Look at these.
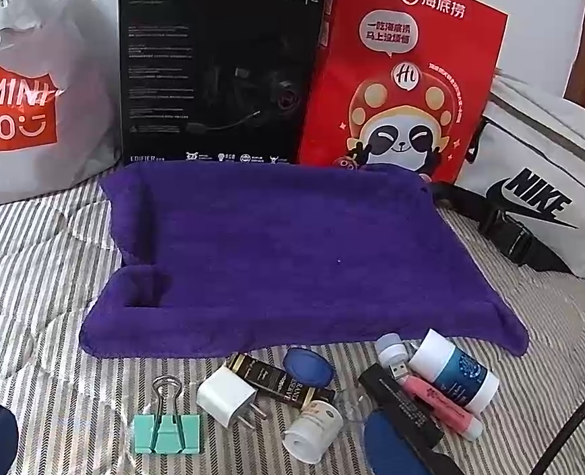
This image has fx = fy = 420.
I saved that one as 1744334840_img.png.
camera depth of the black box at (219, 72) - 0.41 meters
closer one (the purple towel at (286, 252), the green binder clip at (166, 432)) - the green binder clip
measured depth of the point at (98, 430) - 0.22 meters
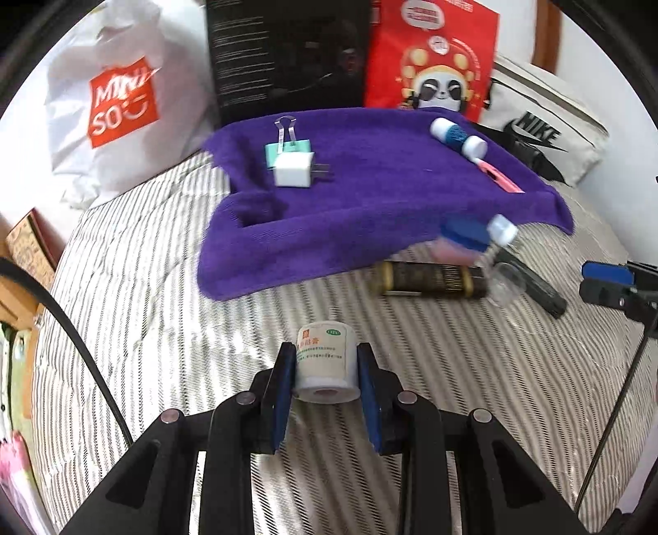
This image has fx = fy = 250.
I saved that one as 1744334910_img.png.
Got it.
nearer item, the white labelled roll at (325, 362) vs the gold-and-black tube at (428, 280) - the white labelled roll
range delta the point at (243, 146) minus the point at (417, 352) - 0.09 meters
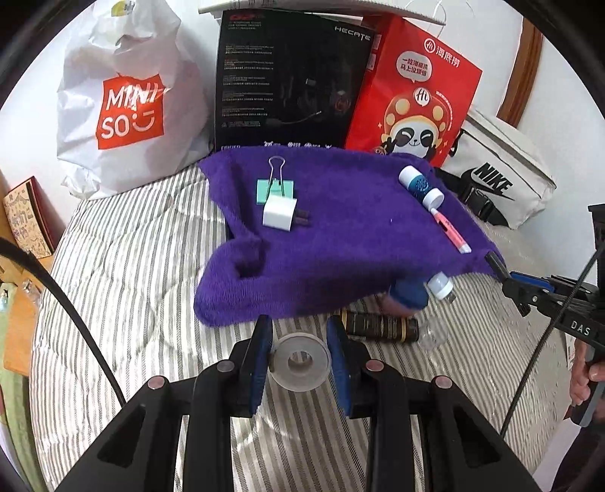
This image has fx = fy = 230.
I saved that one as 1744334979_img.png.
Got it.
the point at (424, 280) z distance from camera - 0.22 meters
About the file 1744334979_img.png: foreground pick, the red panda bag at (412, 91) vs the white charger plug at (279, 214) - the white charger plug
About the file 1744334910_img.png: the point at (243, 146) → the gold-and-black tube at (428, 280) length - 0.21 meters
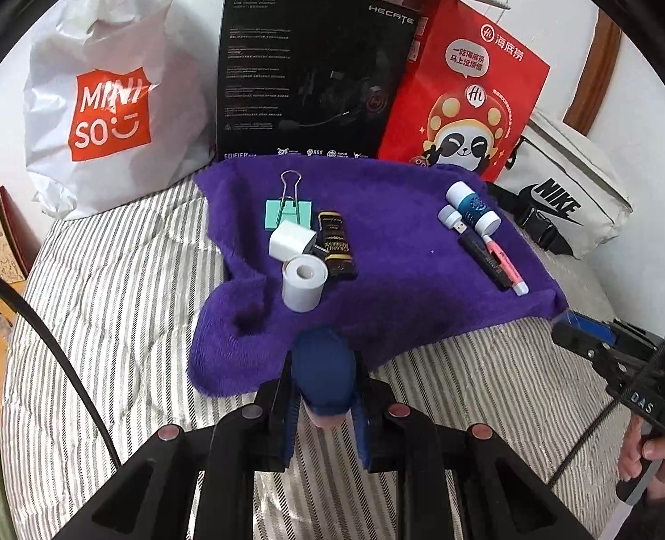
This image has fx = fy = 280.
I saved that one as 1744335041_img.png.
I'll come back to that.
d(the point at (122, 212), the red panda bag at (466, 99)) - 0.44 meters
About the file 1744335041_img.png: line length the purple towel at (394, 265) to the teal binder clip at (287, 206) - 0.11 meters
